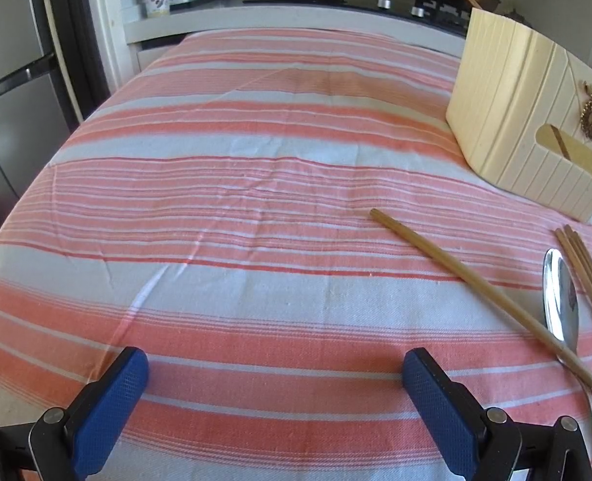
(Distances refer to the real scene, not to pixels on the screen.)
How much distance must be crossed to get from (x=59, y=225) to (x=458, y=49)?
2.422ft

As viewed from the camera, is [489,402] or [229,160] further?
[229,160]

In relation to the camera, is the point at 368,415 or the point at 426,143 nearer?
the point at 368,415

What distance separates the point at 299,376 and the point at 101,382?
0.069 metres

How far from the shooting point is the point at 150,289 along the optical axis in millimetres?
120

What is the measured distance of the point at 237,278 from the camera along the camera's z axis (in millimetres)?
126

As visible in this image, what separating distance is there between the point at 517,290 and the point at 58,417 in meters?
0.204

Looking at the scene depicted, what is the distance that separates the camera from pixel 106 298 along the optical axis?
4.52 inches

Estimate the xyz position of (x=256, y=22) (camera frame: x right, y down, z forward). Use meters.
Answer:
(-0.068, -0.438, 0.482)

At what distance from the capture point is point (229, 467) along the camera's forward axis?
7.7 centimetres

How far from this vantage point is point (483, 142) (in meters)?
0.184

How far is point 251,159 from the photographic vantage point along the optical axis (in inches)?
7.13

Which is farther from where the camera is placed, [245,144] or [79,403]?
[245,144]

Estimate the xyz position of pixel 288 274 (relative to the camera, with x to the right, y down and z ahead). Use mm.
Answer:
(-3, 14, 129)

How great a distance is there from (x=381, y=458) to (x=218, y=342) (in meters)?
0.075

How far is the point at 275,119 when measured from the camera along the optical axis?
216 mm

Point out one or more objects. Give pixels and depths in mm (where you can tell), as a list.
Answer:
- shiny metal spoon [562, 296]
- single wooden chopstick [502, 301]: 125 mm
- striped tablecloth [228, 216]: 150 mm
- cream ribbed plastic holder box [521, 123]

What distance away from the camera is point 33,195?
16.0 centimetres
